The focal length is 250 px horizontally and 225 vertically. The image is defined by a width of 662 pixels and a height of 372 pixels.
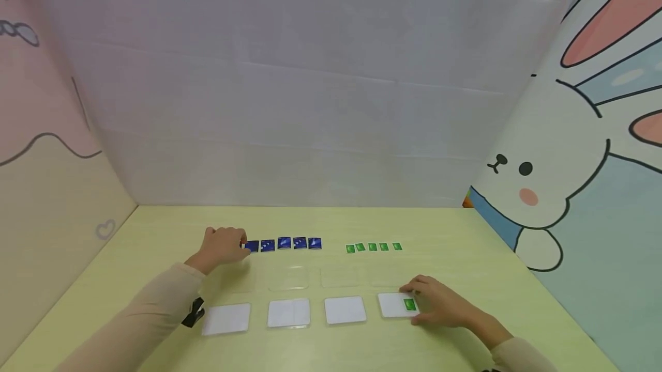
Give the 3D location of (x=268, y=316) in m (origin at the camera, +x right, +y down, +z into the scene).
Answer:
(-0.117, 0.265, 0.451)

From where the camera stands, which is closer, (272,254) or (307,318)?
(307,318)

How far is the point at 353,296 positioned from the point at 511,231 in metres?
0.470

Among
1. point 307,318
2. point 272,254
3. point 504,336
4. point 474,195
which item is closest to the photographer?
point 504,336

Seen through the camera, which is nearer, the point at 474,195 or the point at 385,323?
the point at 385,323

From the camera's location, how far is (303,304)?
0.476 meters

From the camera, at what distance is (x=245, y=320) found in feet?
1.448

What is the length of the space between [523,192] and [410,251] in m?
0.330

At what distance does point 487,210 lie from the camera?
0.738 m

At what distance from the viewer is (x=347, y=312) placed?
1.557 ft

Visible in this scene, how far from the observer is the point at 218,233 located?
48.3 cm

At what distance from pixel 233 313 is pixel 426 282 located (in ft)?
1.224

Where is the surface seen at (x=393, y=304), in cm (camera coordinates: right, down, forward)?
(12.3, 26.3, 49.5)

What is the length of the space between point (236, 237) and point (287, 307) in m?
0.176

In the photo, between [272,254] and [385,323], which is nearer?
[385,323]

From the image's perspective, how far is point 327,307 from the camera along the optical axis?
0.479m

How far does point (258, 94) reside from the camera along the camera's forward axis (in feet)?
1.702

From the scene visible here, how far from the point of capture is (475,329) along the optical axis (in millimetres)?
390

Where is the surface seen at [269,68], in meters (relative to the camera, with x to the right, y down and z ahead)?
(-0.127, -0.264, 0.501)

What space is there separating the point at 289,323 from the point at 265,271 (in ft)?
0.425

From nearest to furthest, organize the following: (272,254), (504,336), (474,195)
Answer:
1. (504,336)
2. (272,254)
3. (474,195)

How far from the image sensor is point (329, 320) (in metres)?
0.462

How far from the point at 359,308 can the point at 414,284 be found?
123 millimetres
